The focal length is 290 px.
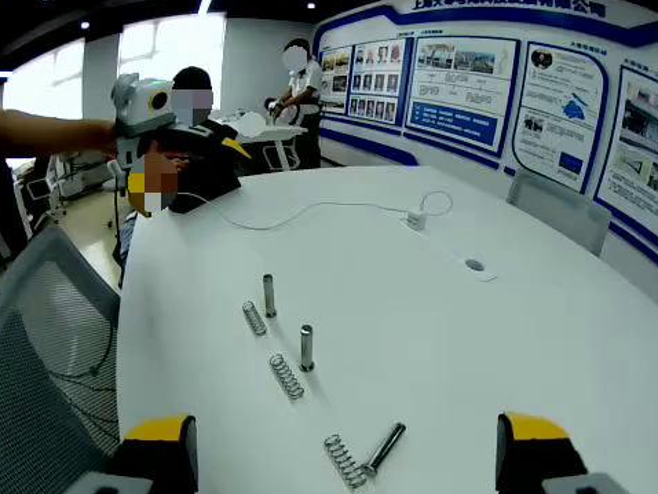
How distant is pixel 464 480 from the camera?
0.173m

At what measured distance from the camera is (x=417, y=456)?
200 millimetres

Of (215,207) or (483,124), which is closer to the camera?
(215,207)

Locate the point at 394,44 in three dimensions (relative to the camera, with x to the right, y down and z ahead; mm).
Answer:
(690, -2366, 2697)

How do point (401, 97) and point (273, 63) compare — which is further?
point (273, 63)

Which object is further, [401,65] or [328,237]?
[401,65]

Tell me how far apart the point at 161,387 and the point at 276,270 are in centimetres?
25.2

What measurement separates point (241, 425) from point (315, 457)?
75mm

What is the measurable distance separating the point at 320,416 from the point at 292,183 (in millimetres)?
719

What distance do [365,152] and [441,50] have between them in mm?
1732

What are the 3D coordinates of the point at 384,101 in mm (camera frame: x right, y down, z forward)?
(624, -1749, 3097)

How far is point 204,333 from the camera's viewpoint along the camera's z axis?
322 mm

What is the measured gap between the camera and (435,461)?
0.635 ft

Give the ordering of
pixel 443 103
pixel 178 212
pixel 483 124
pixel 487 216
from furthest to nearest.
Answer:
1. pixel 443 103
2. pixel 483 124
3. pixel 487 216
4. pixel 178 212

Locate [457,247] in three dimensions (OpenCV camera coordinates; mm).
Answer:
(270, -5, 571)

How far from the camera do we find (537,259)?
1.863ft

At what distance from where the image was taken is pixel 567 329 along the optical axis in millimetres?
352

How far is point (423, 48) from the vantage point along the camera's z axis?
2.367 m

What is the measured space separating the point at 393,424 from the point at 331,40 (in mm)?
4938

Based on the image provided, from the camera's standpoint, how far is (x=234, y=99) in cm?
412.0

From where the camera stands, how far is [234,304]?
14.74 inches

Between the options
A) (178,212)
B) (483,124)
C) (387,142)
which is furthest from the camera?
(387,142)

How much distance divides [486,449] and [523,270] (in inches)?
17.07
